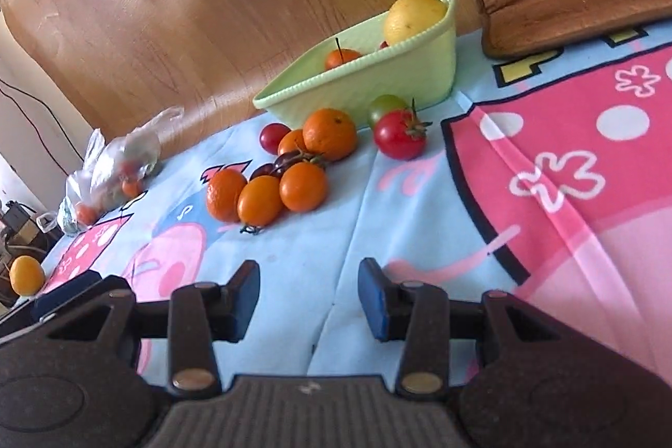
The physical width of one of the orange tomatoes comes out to 3 centimeters.
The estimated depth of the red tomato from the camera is 21 centimeters.
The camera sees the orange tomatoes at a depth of 23 centimeters.
